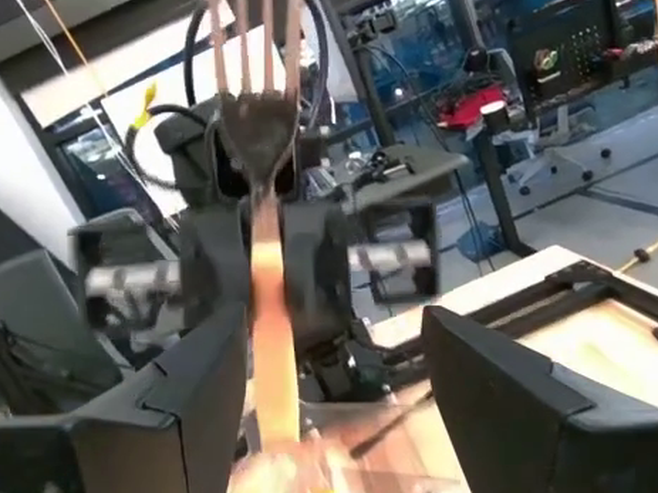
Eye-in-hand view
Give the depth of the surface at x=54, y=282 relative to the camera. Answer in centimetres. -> Roughly 174 cm.
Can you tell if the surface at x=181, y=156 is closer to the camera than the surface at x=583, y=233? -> Yes.
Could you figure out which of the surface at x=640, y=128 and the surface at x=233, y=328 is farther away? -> The surface at x=640, y=128 is the farther one.
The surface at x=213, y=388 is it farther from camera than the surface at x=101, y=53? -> No.
